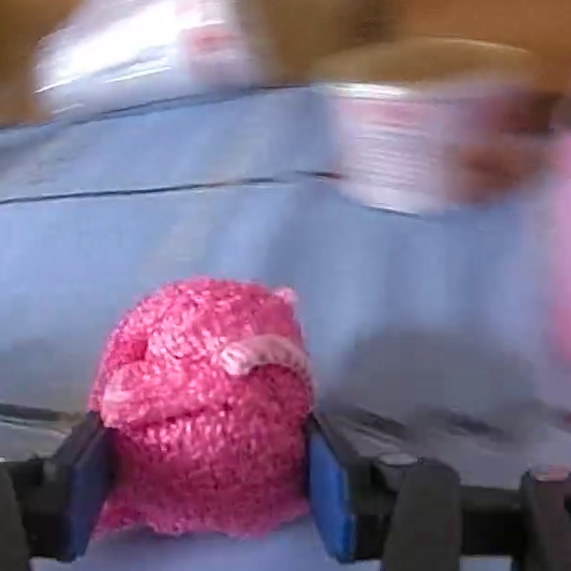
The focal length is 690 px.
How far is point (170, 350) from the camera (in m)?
0.13
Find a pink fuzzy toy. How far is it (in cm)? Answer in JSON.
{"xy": [202, 387], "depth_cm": 12.3}
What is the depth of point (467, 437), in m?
0.17
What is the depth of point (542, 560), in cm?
6.7
